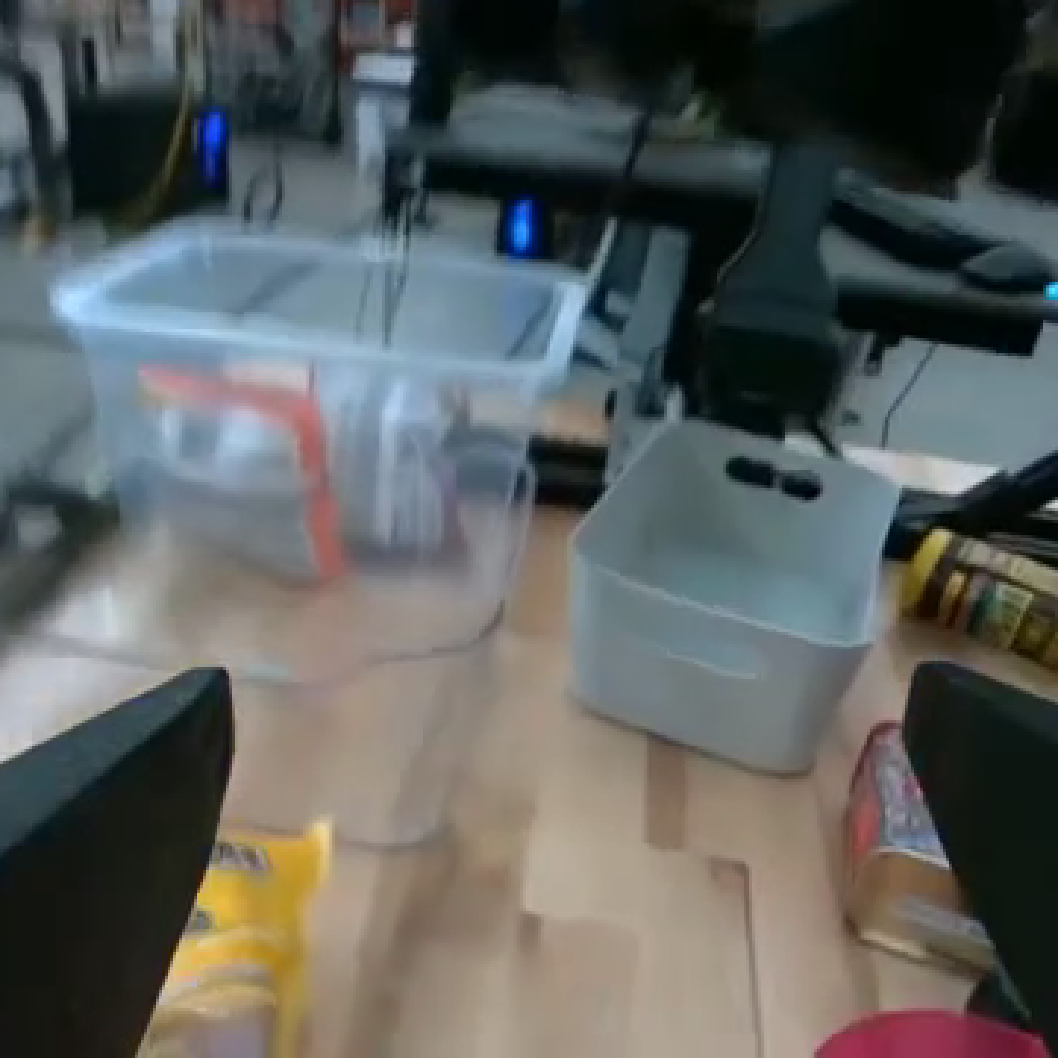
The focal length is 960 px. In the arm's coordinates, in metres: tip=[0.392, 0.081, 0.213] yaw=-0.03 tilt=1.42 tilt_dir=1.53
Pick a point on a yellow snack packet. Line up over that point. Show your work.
Yellow snack packet: at (233, 1000)
Spot straight below the gripper: below the picture
Offset right in the picture ~ -0.073 m
Offset up in the picture ~ 0.087 m
Picture right, in the arm's axes = (cos(yaw), sin(yaw)) = (cos(-0.03), sin(-0.03)) = (1.000, -0.030)
Picture up, in the arm's axes = (-sin(yaw), cos(yaw)) = (0.030, 1.000)
Move = offset right * picture right + offset up * picture up = -0.073 * (1.000, -0.030) + 0.087 * (0.030, 1.000) = (-0.070, 0.089) m
New position = tip + move = (0.392, 0.081) + (-0.070, 0.089) = (0.322, 0.170) m
Distance to move = sqrt((-0.070)**2 + 0.089**2) = 0.113 m
Lined up to begin with (within 0.02 m)? 0.113 >= 0.02, so no
